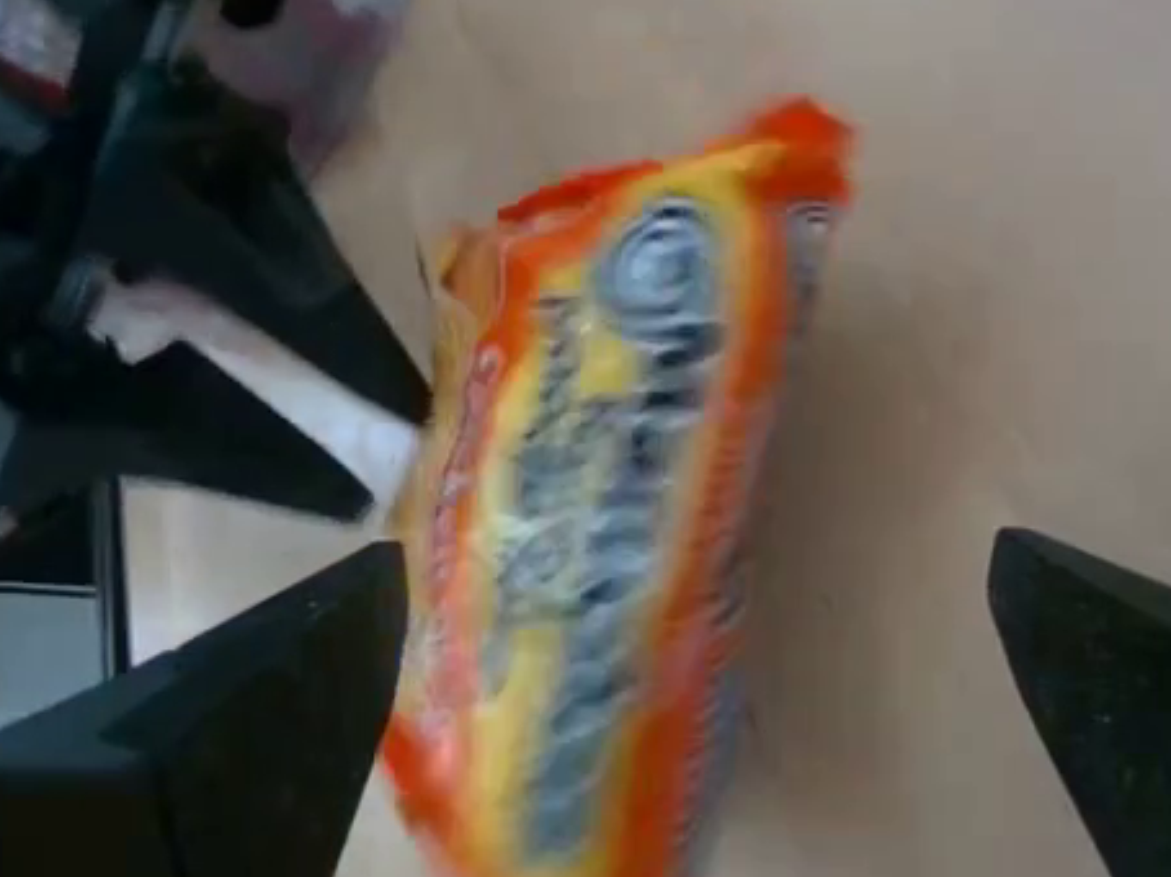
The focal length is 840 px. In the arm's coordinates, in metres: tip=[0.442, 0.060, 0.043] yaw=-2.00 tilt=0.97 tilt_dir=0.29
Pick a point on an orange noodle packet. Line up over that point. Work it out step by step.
Orange noodle packet: pixel (625, 303)
Where the gripper would land: (702, 576)
Gap right in the image ≈ 0.000 m
Gap up in the image ≈ 0.034 m
Image right, in the arm's axes = (cos(yaw), sin(yaw)) = (cos(-2.00), sin(-2.00)) = (-0.416, -0.909)
Image up, in the arm's axes = (-sin(yaw), cos(yaw)) = (0.909, -0.416)
Move = gap right × image right + gap up × image up = 0.000 × (-0.416, -0.909) + 0.034 × (0.909, -0.416) = (0.031, -0.014) m
New position = tip + move = (0.442, 0.060) + (0.031, -0.014) = (0.473, 0.046) m
Distance to move = √(0.031² + (-0.014)²) = 0.034 m
Already lined up (within 0.02 m)? 0.034 ≥ 0.02, so no
